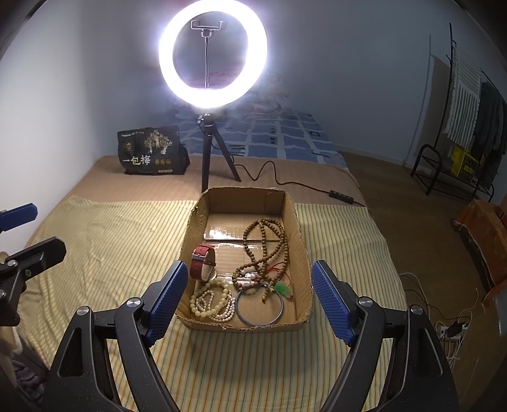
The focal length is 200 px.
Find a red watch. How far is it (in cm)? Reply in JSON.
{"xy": [202, 261], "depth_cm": 25.8}
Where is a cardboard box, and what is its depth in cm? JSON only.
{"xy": [303, 250], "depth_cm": 27.9}
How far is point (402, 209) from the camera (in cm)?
101.2
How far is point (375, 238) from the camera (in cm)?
36.7
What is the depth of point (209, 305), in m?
0.254
